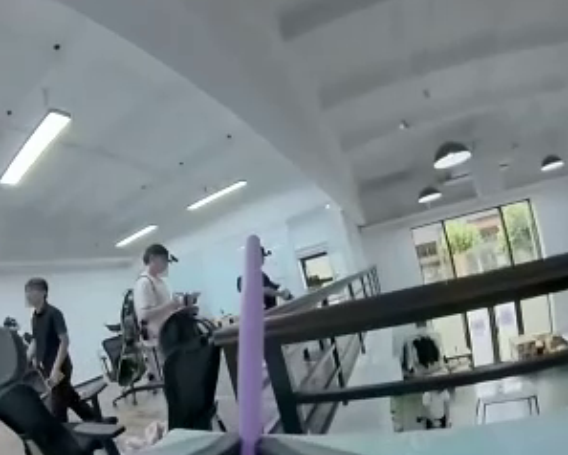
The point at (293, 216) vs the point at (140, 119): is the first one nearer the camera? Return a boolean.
false
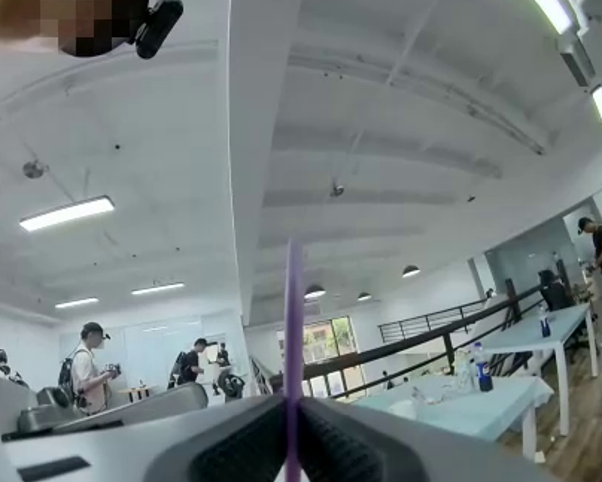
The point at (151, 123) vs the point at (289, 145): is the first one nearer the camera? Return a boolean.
true
